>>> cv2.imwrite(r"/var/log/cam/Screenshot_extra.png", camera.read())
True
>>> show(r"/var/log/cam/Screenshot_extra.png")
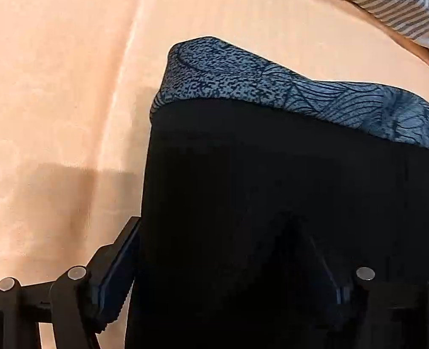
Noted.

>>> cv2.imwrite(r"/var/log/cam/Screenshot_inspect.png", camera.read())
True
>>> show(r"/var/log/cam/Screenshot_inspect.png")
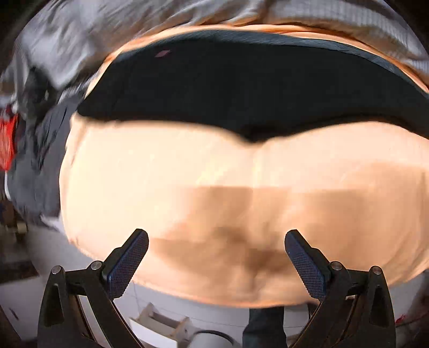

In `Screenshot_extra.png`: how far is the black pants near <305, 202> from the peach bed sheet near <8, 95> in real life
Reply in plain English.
Roughly 21cm in a straight line.
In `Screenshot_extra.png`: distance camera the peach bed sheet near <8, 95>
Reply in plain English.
Looks like 14cm.
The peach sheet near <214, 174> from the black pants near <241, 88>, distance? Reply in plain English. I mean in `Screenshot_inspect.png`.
Best guess: 10cm.
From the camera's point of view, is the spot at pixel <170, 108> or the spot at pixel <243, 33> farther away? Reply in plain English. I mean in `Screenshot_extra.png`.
The spot at pixel <243, 33>, I'd say.
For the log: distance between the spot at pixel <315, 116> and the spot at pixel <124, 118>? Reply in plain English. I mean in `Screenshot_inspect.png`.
Roughly 25cm.
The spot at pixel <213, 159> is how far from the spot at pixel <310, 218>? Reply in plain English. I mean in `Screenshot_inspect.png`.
~12cm
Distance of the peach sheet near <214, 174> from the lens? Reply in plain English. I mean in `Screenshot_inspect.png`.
17cm or so.
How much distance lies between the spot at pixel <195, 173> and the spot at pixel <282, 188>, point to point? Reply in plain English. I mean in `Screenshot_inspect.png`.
It comes to 10cm.
